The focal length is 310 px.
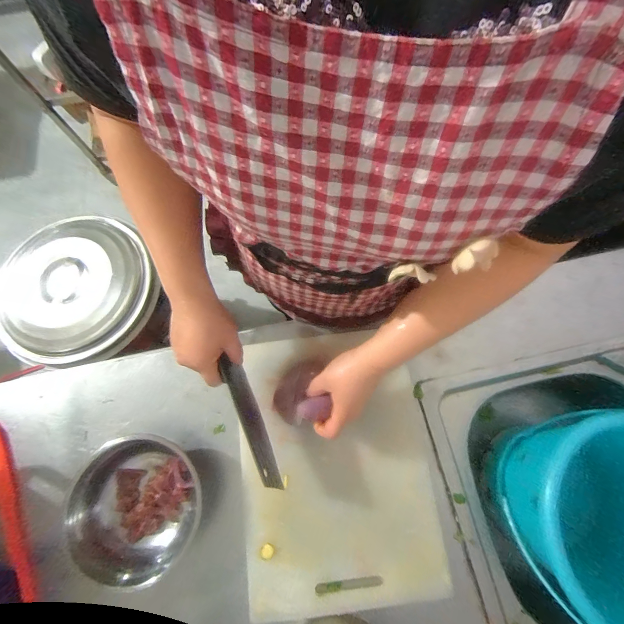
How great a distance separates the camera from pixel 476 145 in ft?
0.49

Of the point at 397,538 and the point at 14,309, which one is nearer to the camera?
the point at 397,538

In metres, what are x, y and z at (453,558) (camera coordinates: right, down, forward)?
(0.199, 0.349, 0.434)

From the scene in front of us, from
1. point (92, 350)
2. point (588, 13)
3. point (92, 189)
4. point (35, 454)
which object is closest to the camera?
point (588, 13)

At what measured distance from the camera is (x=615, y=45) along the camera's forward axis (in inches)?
4.68

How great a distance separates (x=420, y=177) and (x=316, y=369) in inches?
14.71

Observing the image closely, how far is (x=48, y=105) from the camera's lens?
1.17m

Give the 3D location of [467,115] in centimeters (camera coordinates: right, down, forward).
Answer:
(7.1, -9.0, 14.0)

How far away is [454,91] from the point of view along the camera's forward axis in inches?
5.39

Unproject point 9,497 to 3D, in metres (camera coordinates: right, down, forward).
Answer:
(-0.465, 0.286, 0.473)

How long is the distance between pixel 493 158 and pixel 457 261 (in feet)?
0.21

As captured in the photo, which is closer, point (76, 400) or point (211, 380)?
point (211, 380)

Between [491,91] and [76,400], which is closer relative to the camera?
[491,91]

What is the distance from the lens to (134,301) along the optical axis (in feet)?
2.31

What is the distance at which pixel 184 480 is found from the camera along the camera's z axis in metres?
0.47

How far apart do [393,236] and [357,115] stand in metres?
0.07

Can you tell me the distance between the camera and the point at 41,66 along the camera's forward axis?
115.7 cm

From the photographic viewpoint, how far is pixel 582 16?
0.11 m

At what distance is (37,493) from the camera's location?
18.55 inches

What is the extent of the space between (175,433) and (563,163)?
0.55m

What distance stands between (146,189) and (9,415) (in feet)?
1.56

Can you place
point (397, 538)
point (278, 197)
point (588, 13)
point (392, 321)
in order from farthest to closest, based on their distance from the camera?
point (397, 538) → point (392, 321) → point (278, 197) → point (588, 13)

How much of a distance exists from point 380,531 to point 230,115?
20.24 inches
